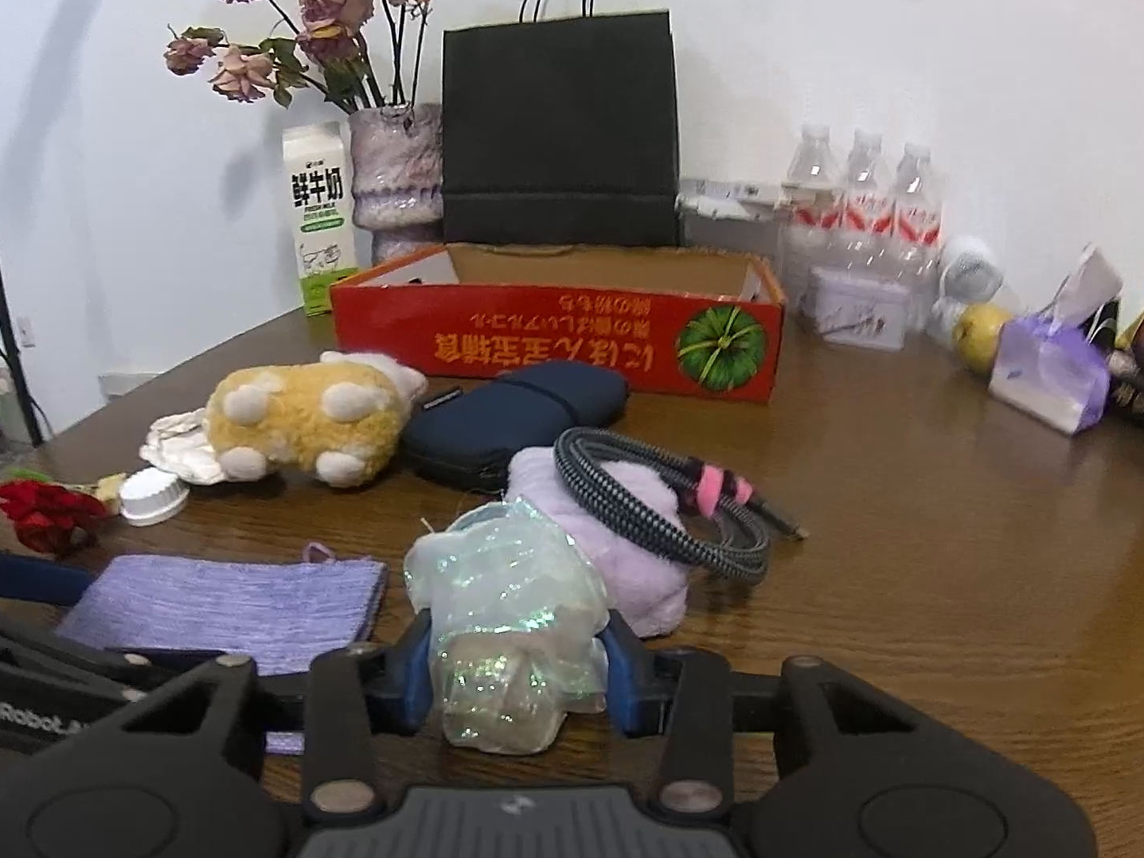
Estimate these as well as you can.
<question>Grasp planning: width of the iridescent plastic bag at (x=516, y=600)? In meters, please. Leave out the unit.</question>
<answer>0.038</answer>
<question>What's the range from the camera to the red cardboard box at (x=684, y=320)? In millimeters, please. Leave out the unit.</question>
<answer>357</answer>
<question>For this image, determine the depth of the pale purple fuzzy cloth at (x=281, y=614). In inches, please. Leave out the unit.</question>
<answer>7.9</answer>
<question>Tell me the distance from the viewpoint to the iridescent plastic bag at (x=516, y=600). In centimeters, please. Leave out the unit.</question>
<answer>12.1</answer>
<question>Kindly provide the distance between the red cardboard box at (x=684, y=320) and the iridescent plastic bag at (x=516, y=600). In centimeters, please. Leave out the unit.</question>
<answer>28.9</answer>
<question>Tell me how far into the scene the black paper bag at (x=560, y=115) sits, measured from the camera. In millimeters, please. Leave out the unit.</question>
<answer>517</answer>
